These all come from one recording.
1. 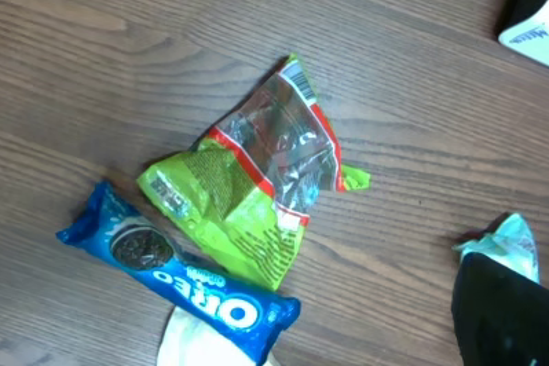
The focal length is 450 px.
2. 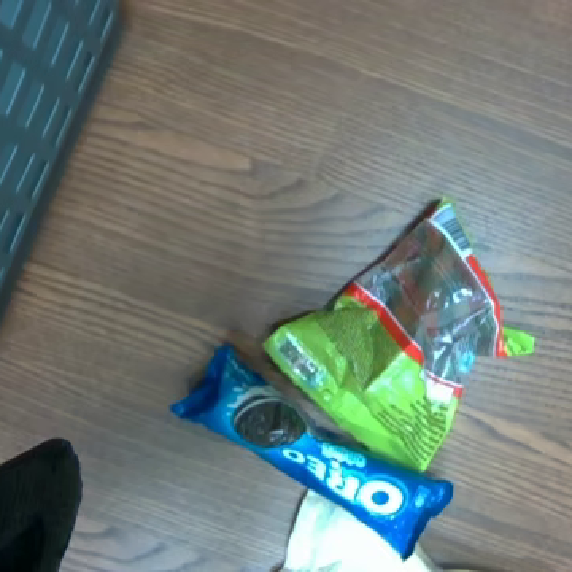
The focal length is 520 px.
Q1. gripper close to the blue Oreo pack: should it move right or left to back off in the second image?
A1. left

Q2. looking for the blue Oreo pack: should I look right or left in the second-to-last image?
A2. left

